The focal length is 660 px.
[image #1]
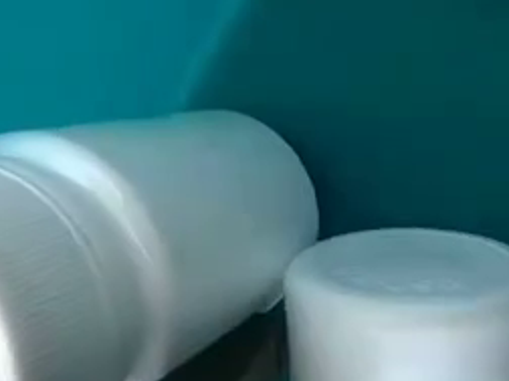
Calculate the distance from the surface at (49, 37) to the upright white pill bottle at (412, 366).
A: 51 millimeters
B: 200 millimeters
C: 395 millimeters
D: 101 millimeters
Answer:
D
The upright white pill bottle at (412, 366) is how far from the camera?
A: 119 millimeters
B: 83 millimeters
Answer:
B
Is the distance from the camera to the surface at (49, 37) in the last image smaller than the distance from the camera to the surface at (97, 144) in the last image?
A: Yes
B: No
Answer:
B
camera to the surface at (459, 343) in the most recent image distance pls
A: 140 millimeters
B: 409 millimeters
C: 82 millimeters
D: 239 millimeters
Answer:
C
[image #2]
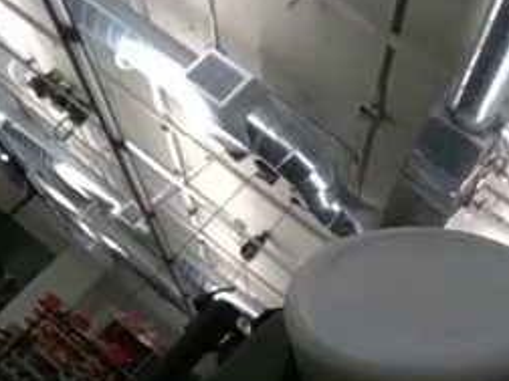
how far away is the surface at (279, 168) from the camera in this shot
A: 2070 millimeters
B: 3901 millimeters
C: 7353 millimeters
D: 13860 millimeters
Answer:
B
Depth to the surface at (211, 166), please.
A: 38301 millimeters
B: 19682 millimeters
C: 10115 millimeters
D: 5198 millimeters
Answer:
D
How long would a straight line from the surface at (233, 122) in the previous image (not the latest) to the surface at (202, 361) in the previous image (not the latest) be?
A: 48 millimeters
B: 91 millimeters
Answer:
A
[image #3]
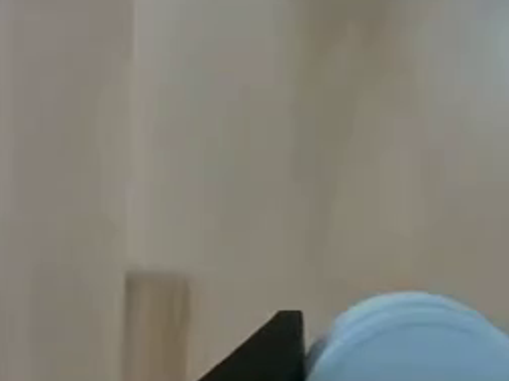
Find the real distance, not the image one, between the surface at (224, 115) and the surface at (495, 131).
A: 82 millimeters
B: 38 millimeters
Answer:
A
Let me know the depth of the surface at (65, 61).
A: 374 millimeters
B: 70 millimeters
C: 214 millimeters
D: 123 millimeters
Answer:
C
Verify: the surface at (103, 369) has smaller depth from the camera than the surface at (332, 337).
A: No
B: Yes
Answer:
A
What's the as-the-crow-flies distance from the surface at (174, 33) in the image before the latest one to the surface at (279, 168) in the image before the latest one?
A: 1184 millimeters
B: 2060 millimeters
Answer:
A
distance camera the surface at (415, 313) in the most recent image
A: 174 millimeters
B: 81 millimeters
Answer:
B
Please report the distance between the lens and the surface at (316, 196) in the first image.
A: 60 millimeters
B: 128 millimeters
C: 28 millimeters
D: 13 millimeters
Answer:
B
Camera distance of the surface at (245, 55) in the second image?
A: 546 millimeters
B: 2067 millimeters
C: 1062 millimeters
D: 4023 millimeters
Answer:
D
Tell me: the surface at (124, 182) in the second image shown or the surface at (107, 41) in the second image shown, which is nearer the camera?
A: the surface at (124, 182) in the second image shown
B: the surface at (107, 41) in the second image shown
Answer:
B
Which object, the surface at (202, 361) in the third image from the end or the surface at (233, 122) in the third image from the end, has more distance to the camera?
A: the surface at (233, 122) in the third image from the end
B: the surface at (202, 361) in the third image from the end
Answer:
A
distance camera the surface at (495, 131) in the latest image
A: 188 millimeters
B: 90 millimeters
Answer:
A
